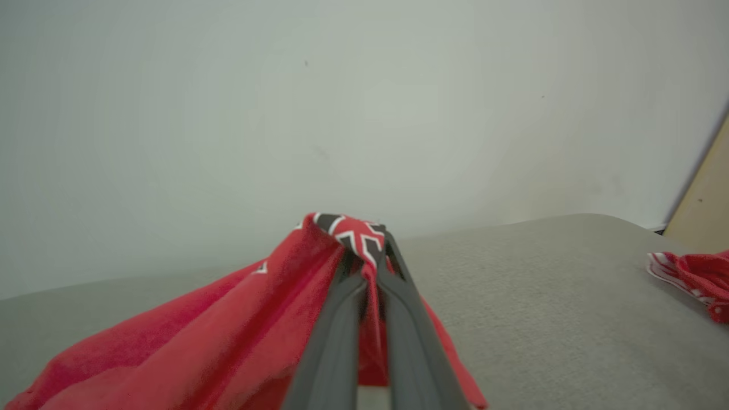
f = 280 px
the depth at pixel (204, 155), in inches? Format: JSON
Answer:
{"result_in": 20}
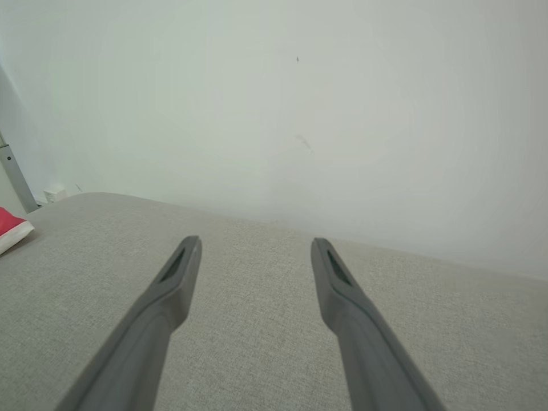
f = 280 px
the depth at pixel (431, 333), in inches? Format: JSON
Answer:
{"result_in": 10}
